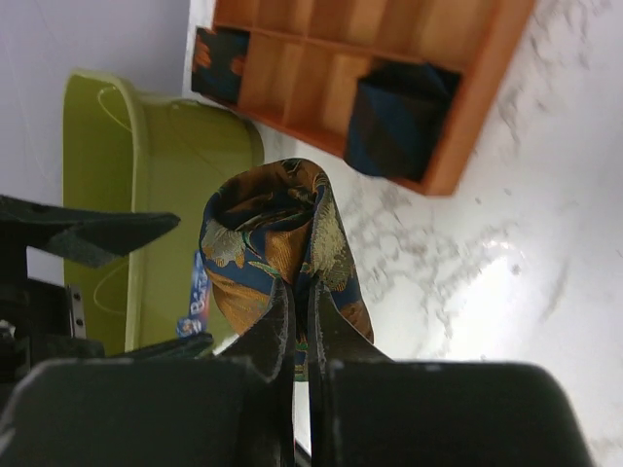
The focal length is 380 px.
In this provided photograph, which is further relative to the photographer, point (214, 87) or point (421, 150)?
point (214, 87)

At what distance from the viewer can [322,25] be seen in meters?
0.36

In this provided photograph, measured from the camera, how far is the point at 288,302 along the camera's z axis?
0.378 ft

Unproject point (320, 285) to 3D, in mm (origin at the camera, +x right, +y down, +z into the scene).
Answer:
(4, 18, 132)

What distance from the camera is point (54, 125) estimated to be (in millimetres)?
561

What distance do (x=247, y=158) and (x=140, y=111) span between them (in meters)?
0.14

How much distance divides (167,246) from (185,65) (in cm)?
36.4

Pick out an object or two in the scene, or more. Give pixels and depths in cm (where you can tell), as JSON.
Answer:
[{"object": "patterned tie", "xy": [277, 244]}, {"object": "green basket", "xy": [166, 165], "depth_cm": 37.9}]

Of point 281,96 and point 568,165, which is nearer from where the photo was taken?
point 568,165

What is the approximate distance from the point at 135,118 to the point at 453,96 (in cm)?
27.5

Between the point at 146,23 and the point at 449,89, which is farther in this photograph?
the point at 146,23

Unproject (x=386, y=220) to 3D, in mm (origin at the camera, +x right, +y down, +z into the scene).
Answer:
(73, -13, 362)

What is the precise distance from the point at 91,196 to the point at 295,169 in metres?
0.53

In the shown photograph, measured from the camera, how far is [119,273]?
0.65 metres

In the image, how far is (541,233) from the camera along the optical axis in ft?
0.89

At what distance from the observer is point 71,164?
55.0 centimetres

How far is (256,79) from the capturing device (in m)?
0.43

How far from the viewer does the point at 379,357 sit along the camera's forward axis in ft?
0.24
